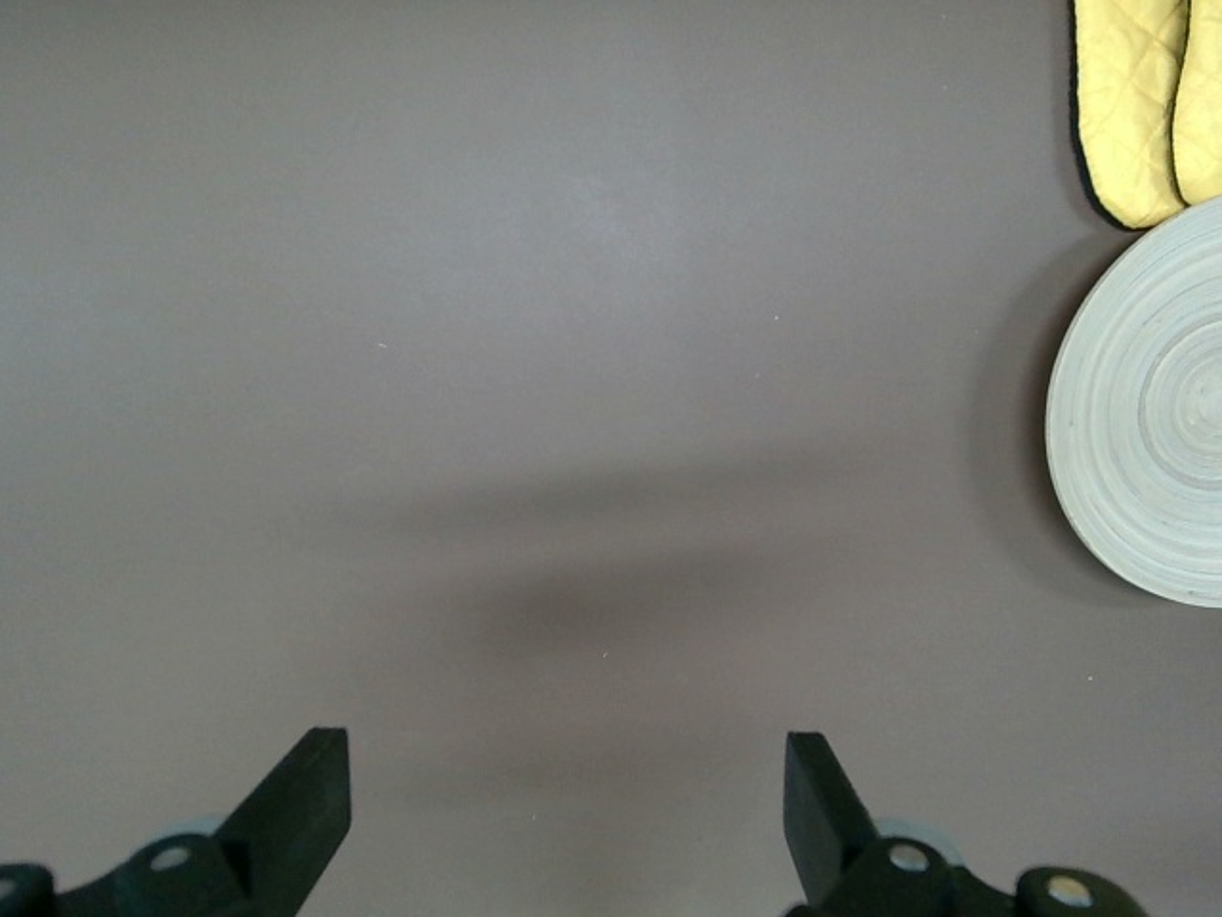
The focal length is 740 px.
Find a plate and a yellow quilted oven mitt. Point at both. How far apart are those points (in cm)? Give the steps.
Plate: pixel (1135, 392), depth ≈ 52.7 cm
Yellow quilted oven mitt: pixel (1127, 39), depth ≈ 48.7 cm
Gap in the image plane ≈ 23.2 cm
Depth gap = 52.7 - 48.7 = 4.0 cm
Total distance = √(gap in the image plane² + depth gap²) = √(23.2² + 4.0²) = 23.5 cm
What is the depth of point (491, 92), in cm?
49.7
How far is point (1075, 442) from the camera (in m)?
0.53
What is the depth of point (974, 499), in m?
0.56
